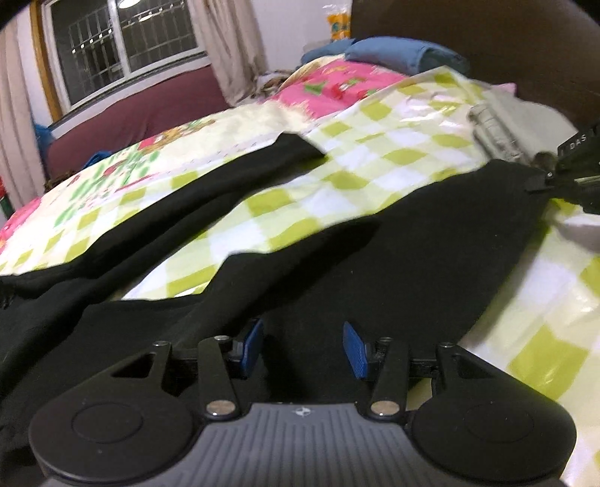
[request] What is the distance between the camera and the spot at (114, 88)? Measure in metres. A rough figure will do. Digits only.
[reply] 1.54
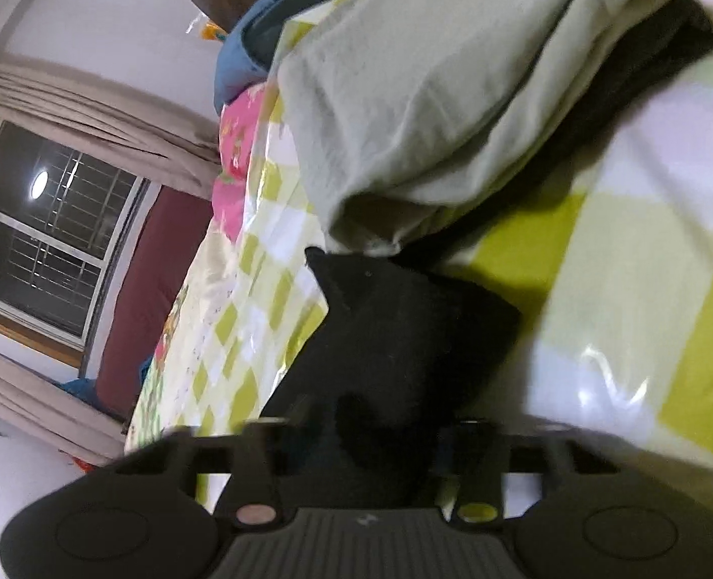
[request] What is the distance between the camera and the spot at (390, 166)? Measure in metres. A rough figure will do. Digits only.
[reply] 0.12
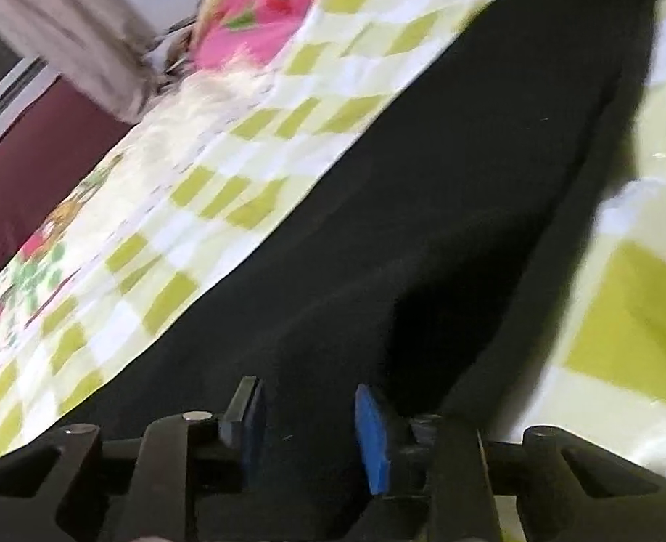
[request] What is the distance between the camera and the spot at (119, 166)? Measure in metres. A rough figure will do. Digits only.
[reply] 0.94
